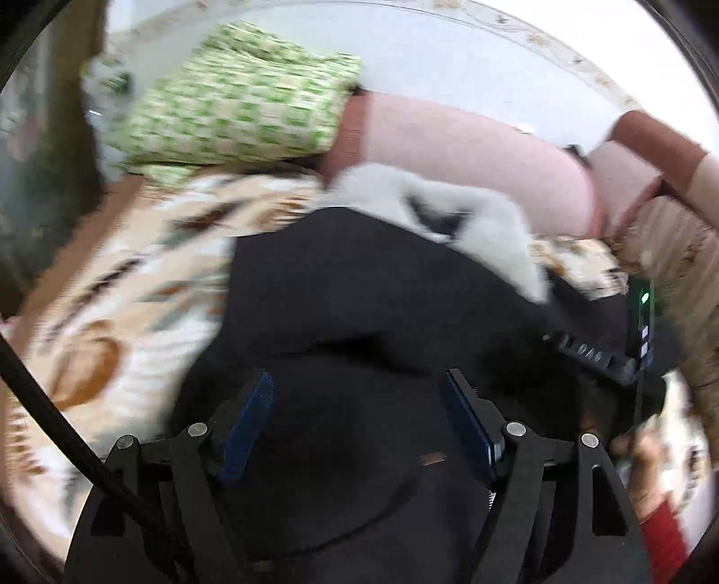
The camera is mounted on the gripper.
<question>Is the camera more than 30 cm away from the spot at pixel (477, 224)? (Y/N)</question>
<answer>Y.</answer>
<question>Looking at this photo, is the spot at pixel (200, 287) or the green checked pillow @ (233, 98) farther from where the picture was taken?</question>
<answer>The green checked pillow @ (233, 98).</answer>
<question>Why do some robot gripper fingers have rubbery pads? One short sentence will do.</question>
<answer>Rubbery pads add friction, so objects are less likely to slip out.</answer>
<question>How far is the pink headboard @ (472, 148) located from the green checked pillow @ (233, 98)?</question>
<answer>48.3 cm.</answer>
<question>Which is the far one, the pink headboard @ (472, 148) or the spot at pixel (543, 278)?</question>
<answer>The pink headboard @ (472, 148).</answer>
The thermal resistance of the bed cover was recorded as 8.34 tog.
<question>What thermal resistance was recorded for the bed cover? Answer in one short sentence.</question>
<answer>The bed cover's thermal resistance was recorded as 8.34 tog.</answer>
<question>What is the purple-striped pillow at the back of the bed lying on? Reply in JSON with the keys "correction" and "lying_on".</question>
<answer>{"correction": "the pillow is green and white checked, not purple-striped", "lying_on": "the bed"}</answer>
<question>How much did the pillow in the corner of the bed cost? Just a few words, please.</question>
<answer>Can't tell from the photo.</answer>
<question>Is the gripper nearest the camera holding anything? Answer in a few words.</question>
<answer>Nothing, its fingers are open.</answer>
